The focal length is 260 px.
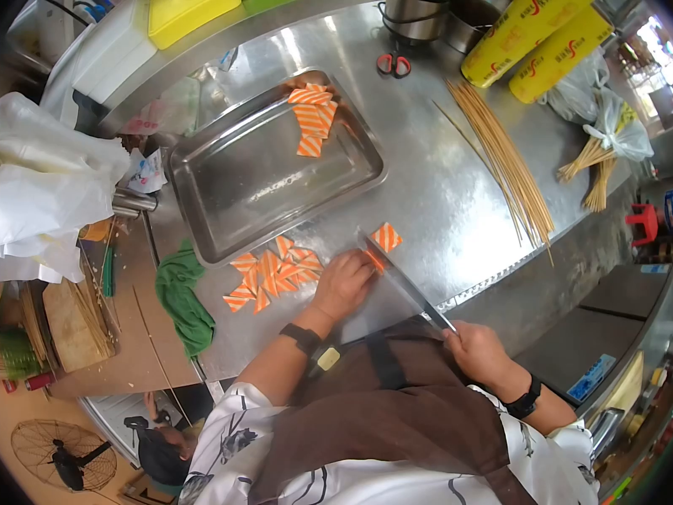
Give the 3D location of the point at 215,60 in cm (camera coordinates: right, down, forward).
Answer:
(-29.8, -47.2, 45.6)

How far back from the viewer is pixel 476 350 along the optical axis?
29.5cm

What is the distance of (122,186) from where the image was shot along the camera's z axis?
0.402 metres

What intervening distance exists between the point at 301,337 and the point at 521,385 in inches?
13.30

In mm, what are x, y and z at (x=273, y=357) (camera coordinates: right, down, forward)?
(-87, 147, 334)

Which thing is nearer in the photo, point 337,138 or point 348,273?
point 348,273

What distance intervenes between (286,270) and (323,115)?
0.986ft

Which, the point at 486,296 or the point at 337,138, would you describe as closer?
the point at 337,138

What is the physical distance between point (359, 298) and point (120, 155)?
44.3 cm

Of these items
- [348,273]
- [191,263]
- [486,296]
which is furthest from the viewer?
[486,296]

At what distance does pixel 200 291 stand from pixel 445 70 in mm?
913

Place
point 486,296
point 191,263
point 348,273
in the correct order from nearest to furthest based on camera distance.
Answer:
point 348,273, point 191,263, point 486,296

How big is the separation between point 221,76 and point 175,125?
18.3cm

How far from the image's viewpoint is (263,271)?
0.469m

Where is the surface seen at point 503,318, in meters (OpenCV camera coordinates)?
(0.982, 0.392, 1.261)

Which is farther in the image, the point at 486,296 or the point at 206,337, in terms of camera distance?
the point at 486,296

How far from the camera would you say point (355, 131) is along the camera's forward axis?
17.79 inches

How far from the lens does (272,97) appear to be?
18.47 inches

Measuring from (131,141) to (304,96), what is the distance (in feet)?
1.327

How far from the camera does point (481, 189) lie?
0.453 metres

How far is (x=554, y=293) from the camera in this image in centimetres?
121.8

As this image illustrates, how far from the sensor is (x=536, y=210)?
1.462ft

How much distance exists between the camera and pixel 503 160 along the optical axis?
450 millimetres
